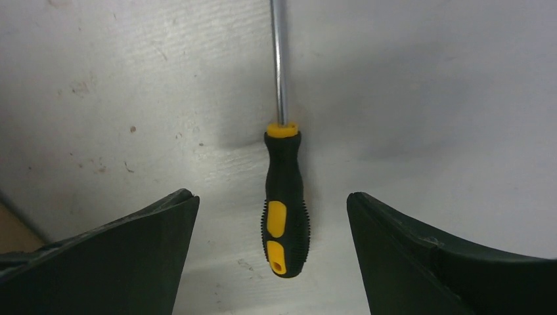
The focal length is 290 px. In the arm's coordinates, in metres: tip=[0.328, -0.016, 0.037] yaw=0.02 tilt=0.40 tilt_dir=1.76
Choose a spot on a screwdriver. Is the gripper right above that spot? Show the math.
Screwdriver: at (285, 220)
Spot straight below the gripper: (272, 180)
Offset right in the picture ≈ 0.008 m
Offset up in the picture ≈ -0.021 m
Picture right, in the arm's axes = (cos(yaw), sin(yaw)) = (cos(0.02), sin(0.02)) = (1.000, 0.020)
Picture up, in the arm's axes = (-sin(yaw), cos(yaw)) = (-0.020, 1.000)
Move = offset right × picture right + offset up × picture up = 0.008 × (1.000, 0.020) + (-0.021) × (-0.020, 1.000) = (0.008, -0.021) m
Target = tip + move = (0.328, -0.016) + (0.008, -0.021) = (0.336, -0.037) m
Length of the move = √(0.008² + (-0.021)²) = 0.022 m
Lined up (within 0.02 m)? 0.022 ≥ 0.02, so no
